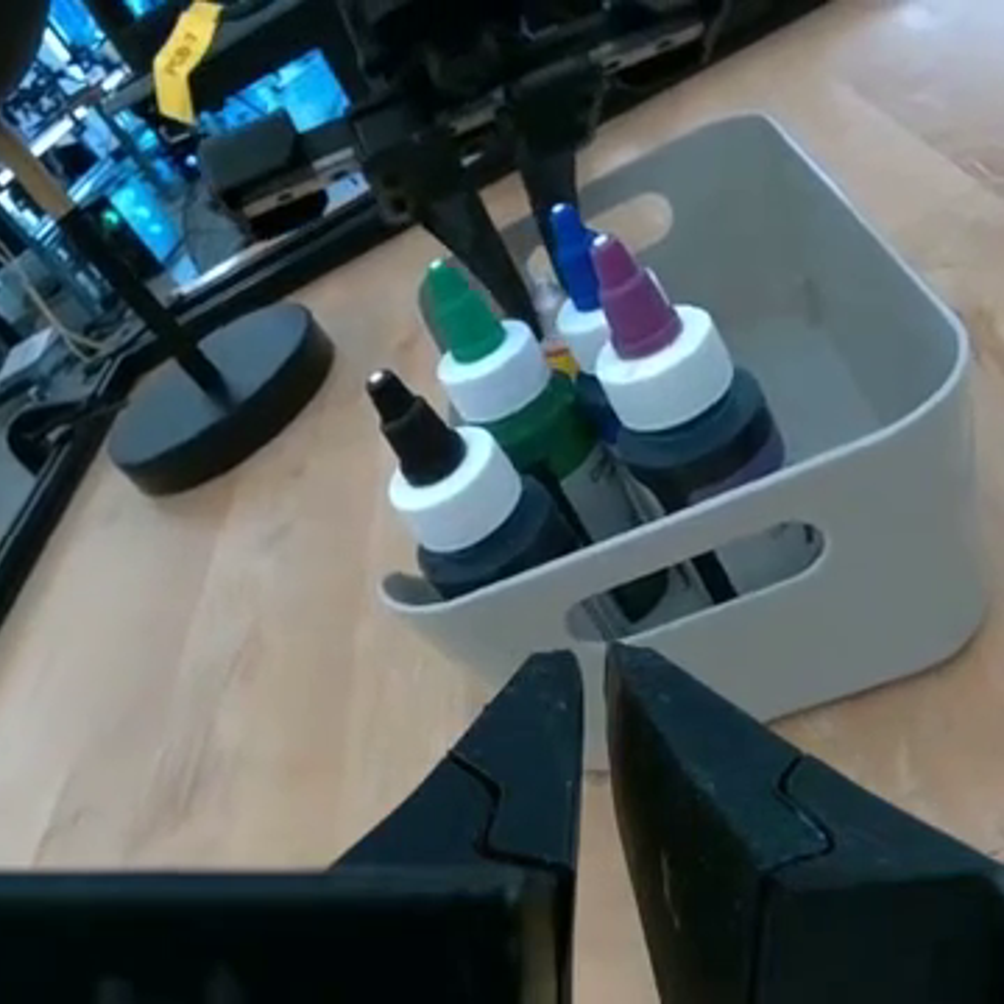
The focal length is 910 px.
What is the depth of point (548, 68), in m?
0.298
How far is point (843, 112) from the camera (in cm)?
47.7
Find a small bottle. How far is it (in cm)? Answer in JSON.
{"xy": [698, 442], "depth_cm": 20.1}
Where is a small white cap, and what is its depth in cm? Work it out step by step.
Pixel: (455, 511)
Edge pixels: (409, 525), (506, 460)
Apparent span = √((506 - 409)² + (525 - 460)²) = 117 px
True span ≈ 2.7 cm
Depth = focal length × true span / apparent span = 910 × 2.7 / 117 = 21.0 cm
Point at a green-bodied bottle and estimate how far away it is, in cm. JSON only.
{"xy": [511, 394], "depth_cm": 23.6}
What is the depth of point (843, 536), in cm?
18.8
